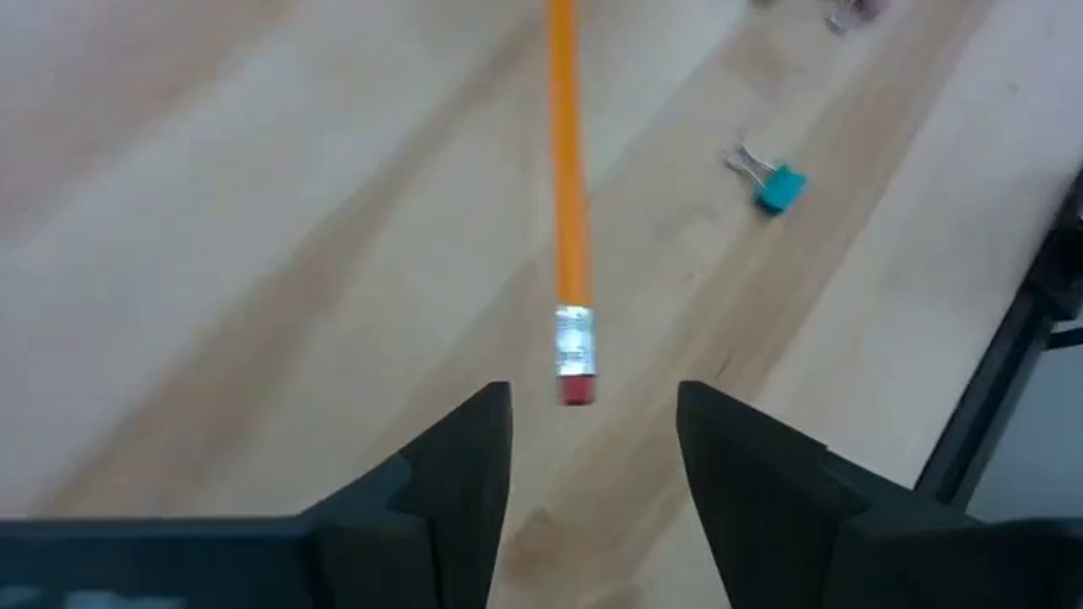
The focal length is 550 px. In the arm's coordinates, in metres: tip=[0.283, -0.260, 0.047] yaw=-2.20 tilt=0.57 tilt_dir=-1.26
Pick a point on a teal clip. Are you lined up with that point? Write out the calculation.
Teal clip: at (780, 183)
Where the gripper would land: (532, 395)
Gap right in the image ~ 0.079 m
Gap up in the image ~ 0.065 m
Image right, in the arm's axes = (cos(yaw), sin(yaw)) = (cos(-2.20), sin(-2.20)) = (-0.589, -0.808)
Image up, in the arm's axes = (-sin(yaw), cos(yaw)) = (0.808, -0.589)
Move = gap right * image right + gap up * image up = 0.079 * (-0.589, -0.808) + 0.065 * (0.808, -0.589) = (0.006, -0.102) m
New position = tip + move = (0.283, -0.260) + (0.006, -0.102) = (0.289, -0.362) m
Distance to move = sqrt(0.006**2 + (-0.102)**2) = 0.102 m
Lined up (within 0.02 m)? 0.102 >= 0.02, so no
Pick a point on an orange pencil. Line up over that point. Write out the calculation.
Orange pencil: at (566, 51)
Where the gripper would land: (532, 395)
Gap right in the image ~ 0.010 m
Gap up in the image ~ 0.100 m
Image right, in the arm's axes = (cos(yaw), sin(yaw)) = (cos(-2.20), sin(-2.20)) = (-0.589, -0.808)
Image up, in the arm's axes = (-sin(yaw), cos(yaw)) = (0.808, -0.589)
Move = gap right * image right + gap up * image up = 0.010 * (-0.589, -0.808) + 0.100 * (0.808, -0.589) = (0.075, -0.067) m
New position = tip + move = (0.283, -0.260) + (0.075, -0.067) = (0.358, -0.327) m
Distance to move = sqrt(0.075**2 + (-0.067)**2) = 0.101 m
Lined up to begin with (within 0.02 m)? 0.101 >= 0.02, so no
